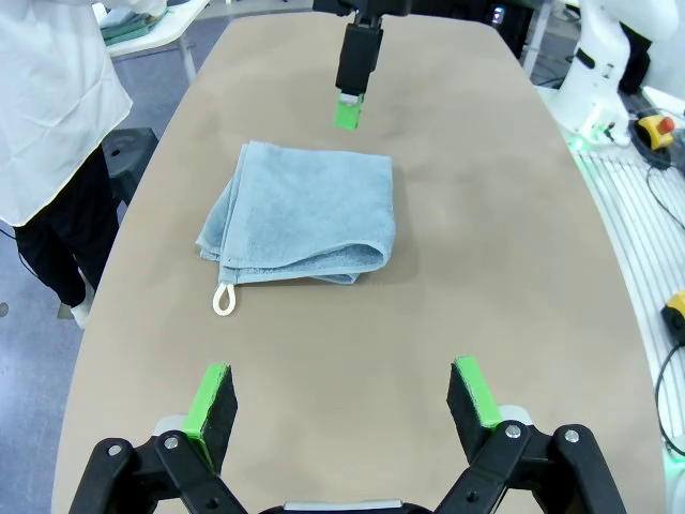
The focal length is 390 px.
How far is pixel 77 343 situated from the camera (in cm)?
124.0

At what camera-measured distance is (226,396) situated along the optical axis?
0.119 metres

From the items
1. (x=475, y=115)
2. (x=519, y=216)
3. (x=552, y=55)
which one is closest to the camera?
(x=519, y=216)

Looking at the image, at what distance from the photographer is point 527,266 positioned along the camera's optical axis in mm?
383

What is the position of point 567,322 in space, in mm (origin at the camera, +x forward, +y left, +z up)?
(346, -230, -60)

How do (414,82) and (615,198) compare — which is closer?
(414,82)

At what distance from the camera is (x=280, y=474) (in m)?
0.276

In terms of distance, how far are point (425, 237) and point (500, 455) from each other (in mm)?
333

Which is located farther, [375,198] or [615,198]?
[615,198]

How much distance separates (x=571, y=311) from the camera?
0.353 metres

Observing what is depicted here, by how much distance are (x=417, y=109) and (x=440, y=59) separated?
18.3 cm

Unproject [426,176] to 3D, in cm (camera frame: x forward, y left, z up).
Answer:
(45.1, -10.2, 10.5)

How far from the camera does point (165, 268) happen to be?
381 millimetres

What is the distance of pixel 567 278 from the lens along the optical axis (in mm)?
374

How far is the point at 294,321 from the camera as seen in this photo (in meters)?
0.350

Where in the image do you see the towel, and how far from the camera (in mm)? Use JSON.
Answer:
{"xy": [304, 220], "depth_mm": 412}

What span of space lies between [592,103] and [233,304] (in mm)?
786

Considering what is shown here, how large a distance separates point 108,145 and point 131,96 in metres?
1.246
